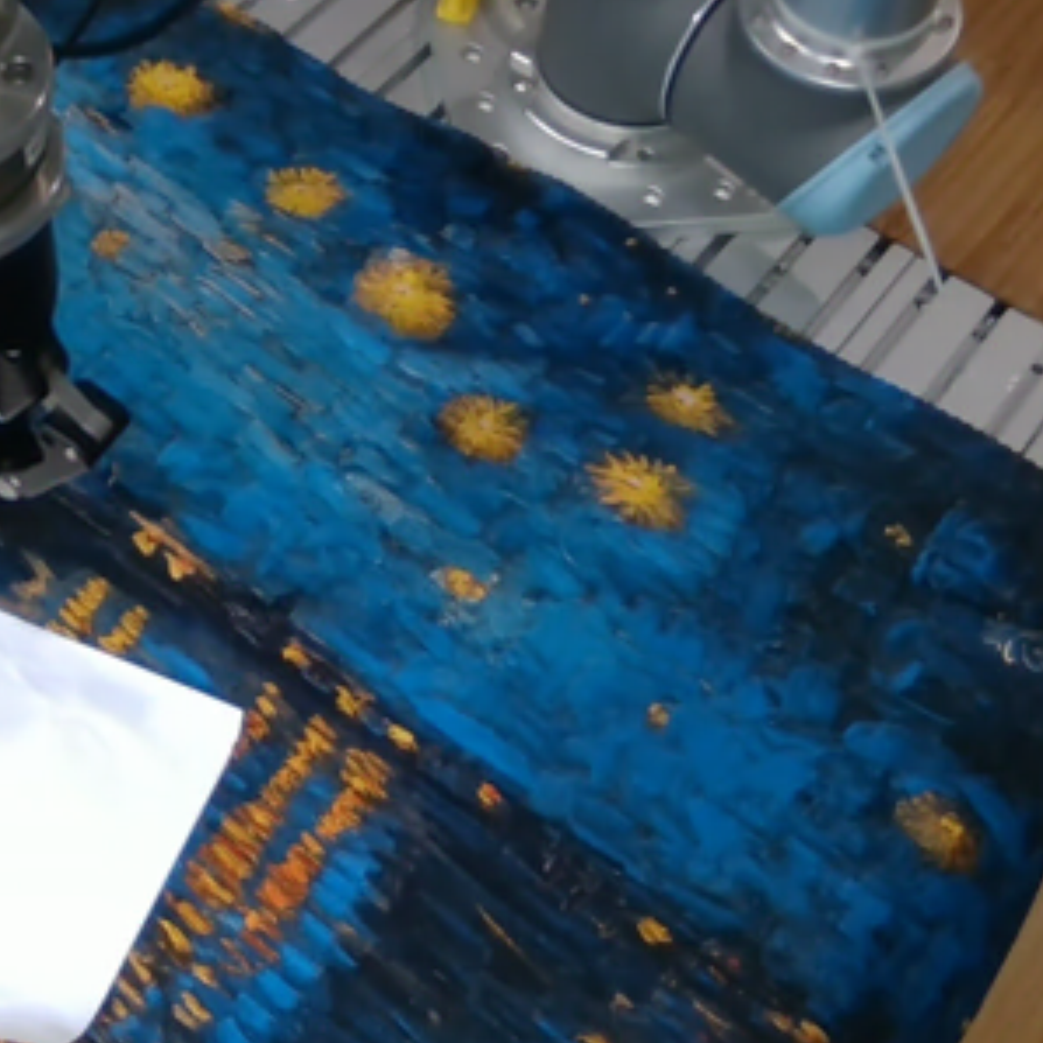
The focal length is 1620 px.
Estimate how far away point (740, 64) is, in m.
0.872
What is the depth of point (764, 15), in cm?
84.1
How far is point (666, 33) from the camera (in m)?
0.907
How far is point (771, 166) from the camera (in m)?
0.893
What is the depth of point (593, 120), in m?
0.997
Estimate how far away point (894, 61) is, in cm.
82.0
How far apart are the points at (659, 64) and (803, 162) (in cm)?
10.5
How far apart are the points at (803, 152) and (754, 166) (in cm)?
3.7
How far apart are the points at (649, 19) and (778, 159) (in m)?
0.111
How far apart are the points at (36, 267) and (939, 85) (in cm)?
55.3
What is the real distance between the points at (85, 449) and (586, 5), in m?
0.539
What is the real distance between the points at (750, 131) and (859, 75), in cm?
7.6
